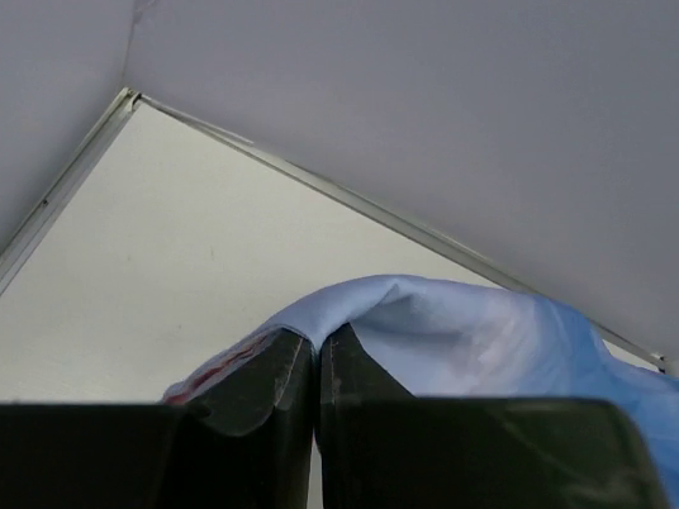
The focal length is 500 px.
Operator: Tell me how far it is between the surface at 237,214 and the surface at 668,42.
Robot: 23 inches.
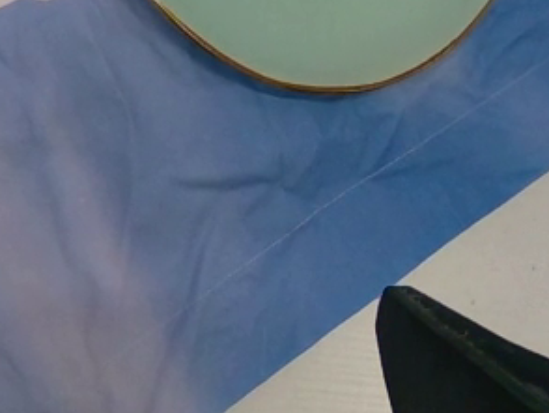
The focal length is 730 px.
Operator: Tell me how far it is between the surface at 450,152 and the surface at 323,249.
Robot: 3 inches.
